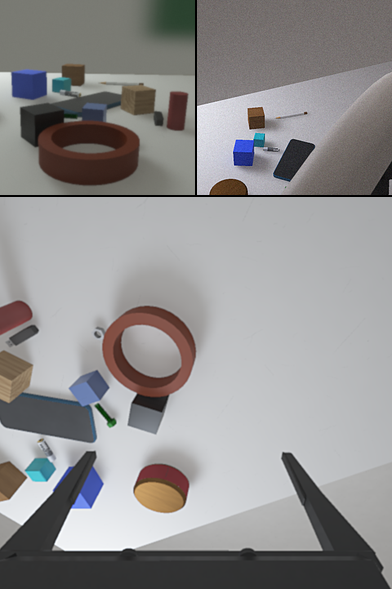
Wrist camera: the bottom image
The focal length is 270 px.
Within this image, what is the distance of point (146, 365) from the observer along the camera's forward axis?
320 millimetres

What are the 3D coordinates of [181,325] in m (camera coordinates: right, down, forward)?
(-0.015, -0.071, 0.274)

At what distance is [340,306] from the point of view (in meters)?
0.25

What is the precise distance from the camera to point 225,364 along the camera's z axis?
0.30 metres

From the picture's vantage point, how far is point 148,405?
0.31 meters

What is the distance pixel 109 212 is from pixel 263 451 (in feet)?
1.07

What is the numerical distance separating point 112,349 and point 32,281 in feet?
0.36

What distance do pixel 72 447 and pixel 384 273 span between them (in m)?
0.46

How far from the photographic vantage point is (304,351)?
279mm

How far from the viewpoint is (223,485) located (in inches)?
16.79

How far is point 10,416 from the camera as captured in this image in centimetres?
39.8

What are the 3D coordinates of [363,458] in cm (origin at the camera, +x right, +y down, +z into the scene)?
(21.9, 8.4, 35.0)

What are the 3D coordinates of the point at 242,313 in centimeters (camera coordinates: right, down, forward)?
(4.8, -8.0, 26.7)

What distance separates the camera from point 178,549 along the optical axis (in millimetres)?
1850

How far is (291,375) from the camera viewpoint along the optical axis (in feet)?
0.98

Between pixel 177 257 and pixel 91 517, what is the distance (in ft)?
1.72

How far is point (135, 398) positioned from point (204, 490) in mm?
216
